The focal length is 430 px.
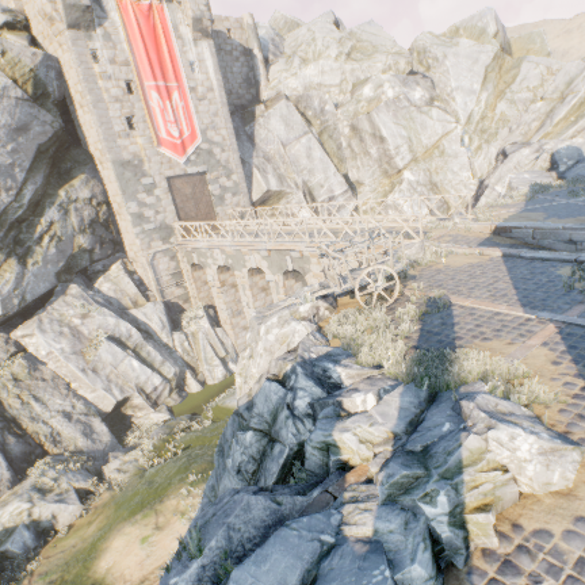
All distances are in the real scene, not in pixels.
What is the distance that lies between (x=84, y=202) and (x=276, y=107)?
16.7 metres

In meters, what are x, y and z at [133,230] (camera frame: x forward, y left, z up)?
(27.92, 9.42, 3.62)

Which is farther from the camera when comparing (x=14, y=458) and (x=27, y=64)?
(x=27, y=64)

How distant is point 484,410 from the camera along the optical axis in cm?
537

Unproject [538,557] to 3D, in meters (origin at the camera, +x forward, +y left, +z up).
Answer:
(3.88, -2.45, -2.64)

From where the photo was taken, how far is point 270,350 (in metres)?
9.99

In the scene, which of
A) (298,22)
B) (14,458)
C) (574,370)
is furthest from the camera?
(298,22)

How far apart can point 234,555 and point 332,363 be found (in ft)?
13.3

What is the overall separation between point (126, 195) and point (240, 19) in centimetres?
1812

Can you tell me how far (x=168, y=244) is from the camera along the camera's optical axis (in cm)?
2938

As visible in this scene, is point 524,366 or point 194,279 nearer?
point 524,366

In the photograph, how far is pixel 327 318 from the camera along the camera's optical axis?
1131cm

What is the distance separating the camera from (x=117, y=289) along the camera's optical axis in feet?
91.9

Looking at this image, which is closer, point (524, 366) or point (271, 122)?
point (524, 366)

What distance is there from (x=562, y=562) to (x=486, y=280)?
8.83 metres

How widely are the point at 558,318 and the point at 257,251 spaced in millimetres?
17403

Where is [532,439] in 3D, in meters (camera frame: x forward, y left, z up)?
(4.66, -2.81, -1.72)

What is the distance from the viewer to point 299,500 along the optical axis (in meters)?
5.32

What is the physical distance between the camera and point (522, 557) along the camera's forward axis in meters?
3.93

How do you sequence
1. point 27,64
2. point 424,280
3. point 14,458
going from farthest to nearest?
point 27,64, point 14,458, point 424,280

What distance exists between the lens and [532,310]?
9.05m

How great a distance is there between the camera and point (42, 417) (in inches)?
877

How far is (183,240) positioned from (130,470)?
14.8 meters
